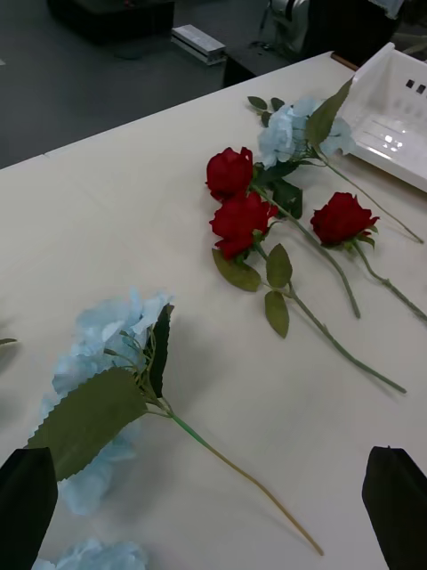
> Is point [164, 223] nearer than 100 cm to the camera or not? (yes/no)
Yes
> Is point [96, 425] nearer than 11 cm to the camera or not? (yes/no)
No
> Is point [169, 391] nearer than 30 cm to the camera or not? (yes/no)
No
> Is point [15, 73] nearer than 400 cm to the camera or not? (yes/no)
Yes
